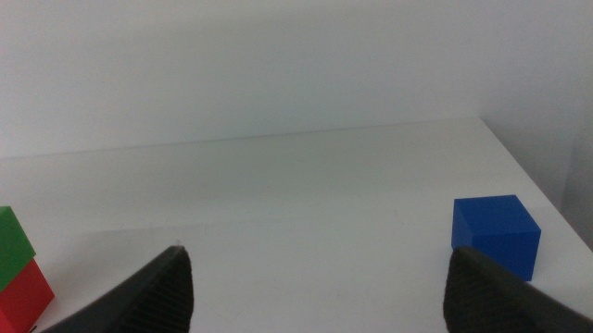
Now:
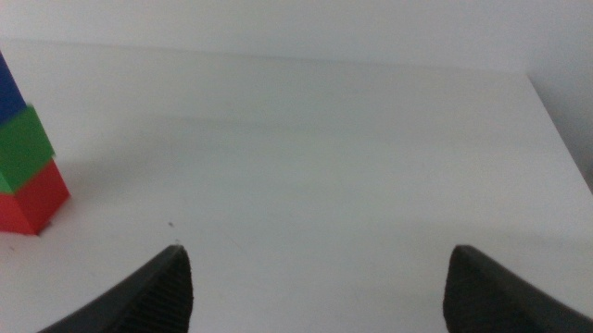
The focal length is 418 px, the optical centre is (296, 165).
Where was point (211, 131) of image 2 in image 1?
[190, 212]
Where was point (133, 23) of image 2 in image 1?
[108, 124]
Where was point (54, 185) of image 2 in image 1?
[36, 286]
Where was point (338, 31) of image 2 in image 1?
[300, 104]
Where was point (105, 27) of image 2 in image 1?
[80, 131]
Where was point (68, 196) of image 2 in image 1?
[52, 297]
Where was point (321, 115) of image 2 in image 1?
[294, 180]
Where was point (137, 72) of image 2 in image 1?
[114, 168]
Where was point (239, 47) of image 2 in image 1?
[210, 131]
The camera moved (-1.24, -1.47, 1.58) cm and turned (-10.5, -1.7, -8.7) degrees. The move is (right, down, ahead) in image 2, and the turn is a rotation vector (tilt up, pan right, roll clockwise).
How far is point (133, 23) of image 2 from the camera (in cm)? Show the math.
Same point in image 1: (108, 124)
Lens distortion: small
Corrected for the turn = (108, 124) rotated by (10.5, 1.7, 8.7) degrees = (130, 17)
Parallax in y = 17 - 23 = -6 px, too small to triangulate
Depth by eye ≈ 62.9 cm
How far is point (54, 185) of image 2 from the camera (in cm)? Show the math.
Same point in image 1: (36, 286)
Lens distortion: small
Corrected for the turn = (36, 286) rotated by (10.5, 1.7, 8.7) degrees = (51, 168)
Parallax in y = 168 - 185 = -17 px
Pixels from centre = 168 - 165 = 3 px
Depth = (focal length × move down - pixels from centre × move ahead) / parallax = (418 × (-1.47) - 3 × 1.58) / (-17) = (-614.46 - 4.74) / (-17) = -619.2 / (-17) = 36.4 cm
